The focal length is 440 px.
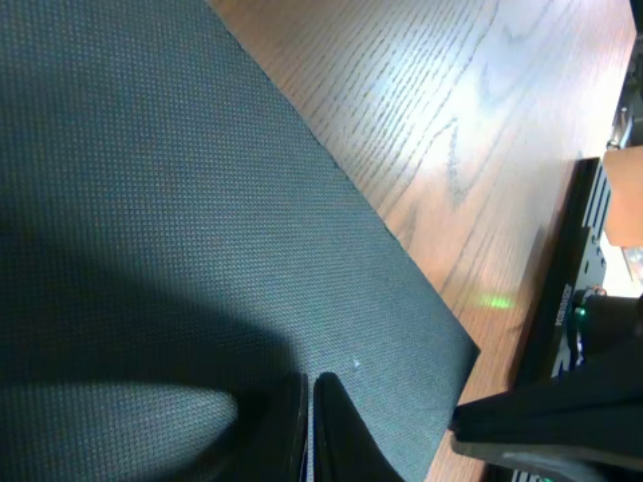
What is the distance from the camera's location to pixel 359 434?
66 mm

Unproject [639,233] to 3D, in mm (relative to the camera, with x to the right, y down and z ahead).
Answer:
(2187, -51, 3049)

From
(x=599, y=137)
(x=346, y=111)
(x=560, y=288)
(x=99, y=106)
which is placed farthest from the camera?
(x=599, y=137)

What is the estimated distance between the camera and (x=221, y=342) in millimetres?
89

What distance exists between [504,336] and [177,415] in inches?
13.78

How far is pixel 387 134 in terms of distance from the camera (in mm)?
268

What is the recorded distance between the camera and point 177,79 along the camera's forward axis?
0.08m

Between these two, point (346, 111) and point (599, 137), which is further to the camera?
point (599, 137)

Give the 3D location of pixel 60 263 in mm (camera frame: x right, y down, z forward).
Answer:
(-44, 4, 71)

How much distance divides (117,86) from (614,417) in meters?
0.14

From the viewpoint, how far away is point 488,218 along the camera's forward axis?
1.169 feet

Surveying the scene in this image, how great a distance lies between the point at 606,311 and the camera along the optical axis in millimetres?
384

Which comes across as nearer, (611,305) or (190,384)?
(190,384)

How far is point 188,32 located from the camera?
85mm

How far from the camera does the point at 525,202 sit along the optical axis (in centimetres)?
40.9

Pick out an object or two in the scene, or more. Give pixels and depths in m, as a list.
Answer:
- lid (144,201): 0.080 m

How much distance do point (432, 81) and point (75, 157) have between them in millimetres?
275

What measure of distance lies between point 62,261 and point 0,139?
21 millimetres
